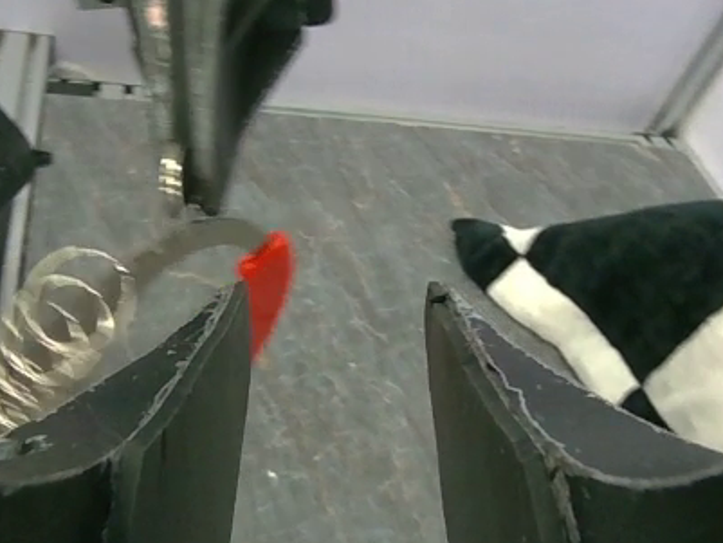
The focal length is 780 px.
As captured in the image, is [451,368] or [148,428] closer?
[148,428]

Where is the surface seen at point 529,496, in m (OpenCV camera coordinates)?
(0.013, 0.017, 0.062)

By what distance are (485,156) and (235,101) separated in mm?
628

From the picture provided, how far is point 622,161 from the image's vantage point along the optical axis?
85.7 cm

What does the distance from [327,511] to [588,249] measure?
0.904ft

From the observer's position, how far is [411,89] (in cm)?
86.0

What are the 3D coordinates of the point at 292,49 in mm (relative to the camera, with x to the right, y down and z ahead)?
(-20, -64, 219)

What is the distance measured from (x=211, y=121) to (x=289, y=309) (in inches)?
16.68

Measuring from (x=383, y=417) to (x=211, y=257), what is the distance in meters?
0.18

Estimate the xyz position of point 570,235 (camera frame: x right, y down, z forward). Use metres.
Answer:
(0.164, -0.029, 0.615)

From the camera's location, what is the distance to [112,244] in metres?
0.59

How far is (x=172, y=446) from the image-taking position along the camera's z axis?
0.08m

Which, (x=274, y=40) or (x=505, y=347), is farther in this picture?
(x=274, y=40)

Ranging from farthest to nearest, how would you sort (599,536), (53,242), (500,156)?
(500,156), (53,242), (599,536)

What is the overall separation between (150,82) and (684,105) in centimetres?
89.7

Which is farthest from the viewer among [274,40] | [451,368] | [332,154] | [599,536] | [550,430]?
[332,154]

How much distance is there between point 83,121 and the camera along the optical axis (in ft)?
2.18

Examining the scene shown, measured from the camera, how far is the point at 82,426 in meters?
0.08

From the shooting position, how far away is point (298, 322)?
0.59 m

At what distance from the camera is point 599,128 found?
948 mm

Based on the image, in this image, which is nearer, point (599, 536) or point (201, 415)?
point (599, 536)

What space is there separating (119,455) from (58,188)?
582mm

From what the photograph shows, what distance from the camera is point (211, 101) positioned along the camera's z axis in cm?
17.2
